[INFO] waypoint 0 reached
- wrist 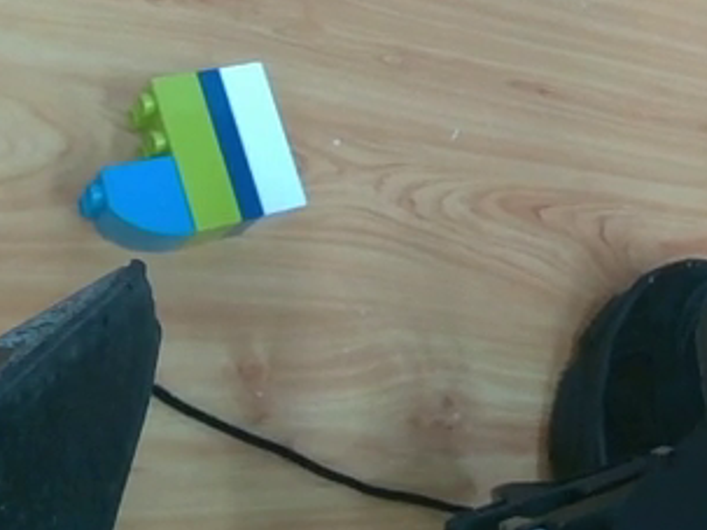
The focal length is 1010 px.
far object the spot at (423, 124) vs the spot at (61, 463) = the spot at (423, 124)
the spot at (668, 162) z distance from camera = 0.547 m
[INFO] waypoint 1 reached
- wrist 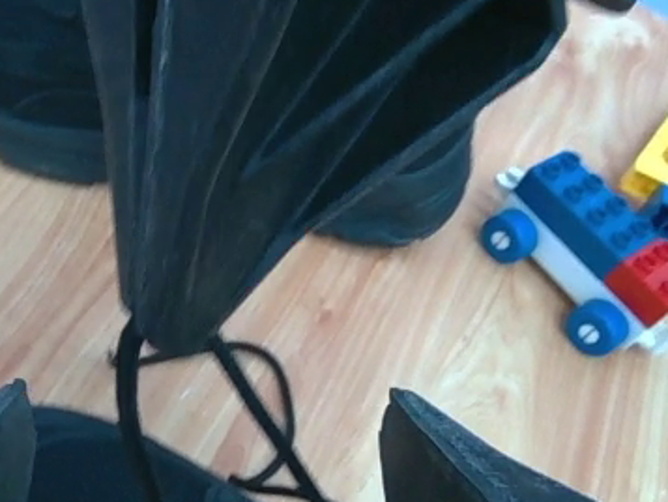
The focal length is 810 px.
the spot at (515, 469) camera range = 0.109 m
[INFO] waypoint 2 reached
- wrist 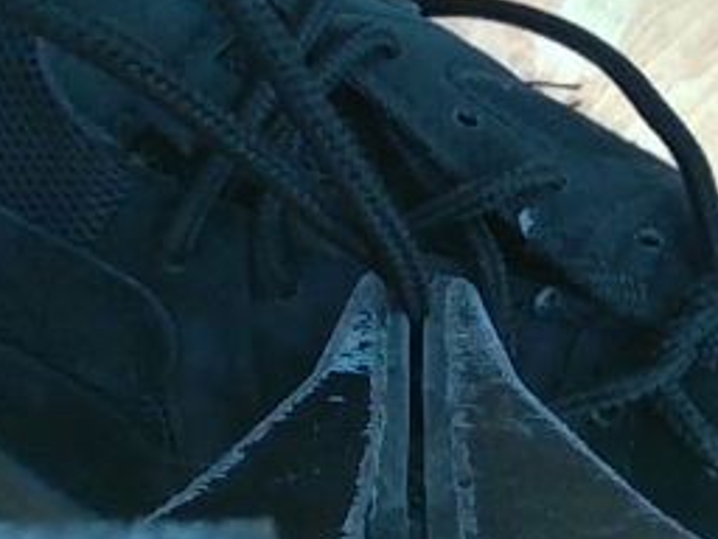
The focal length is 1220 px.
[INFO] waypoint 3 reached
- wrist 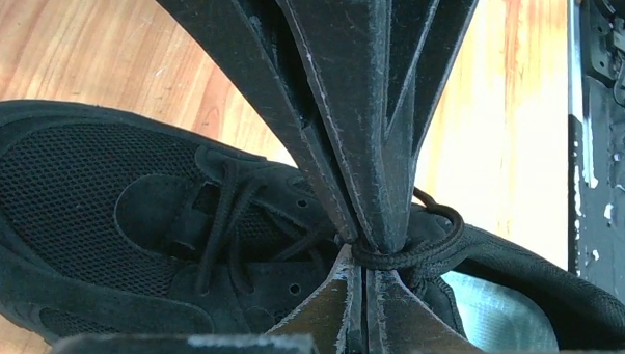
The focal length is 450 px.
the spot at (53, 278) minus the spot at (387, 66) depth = 0.060 m
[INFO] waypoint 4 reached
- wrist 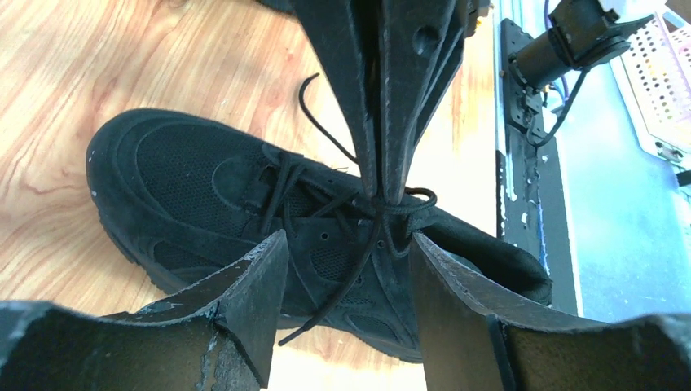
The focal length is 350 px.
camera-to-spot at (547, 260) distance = 0.400 m
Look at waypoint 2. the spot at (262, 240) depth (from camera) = 0.166 m
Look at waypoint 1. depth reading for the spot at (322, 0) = 0.107 m
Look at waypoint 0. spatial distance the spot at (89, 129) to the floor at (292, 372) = 0.130 m
